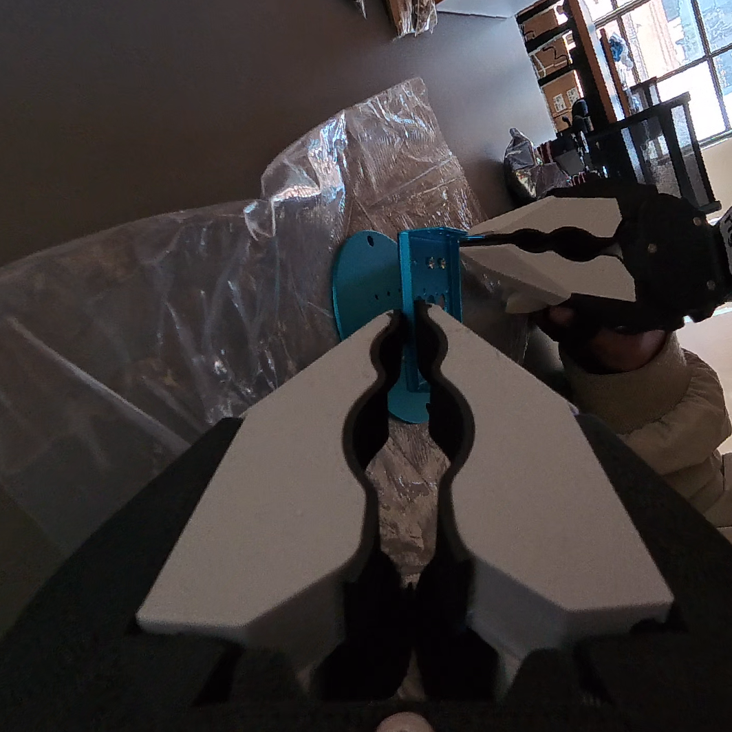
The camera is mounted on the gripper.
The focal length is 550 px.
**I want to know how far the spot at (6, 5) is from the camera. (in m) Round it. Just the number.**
0.12

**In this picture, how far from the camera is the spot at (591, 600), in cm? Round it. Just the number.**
6

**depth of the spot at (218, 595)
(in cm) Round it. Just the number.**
7

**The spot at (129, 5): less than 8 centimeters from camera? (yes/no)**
no

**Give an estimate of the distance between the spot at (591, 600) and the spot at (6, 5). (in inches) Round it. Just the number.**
6

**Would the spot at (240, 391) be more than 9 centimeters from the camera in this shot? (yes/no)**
yes

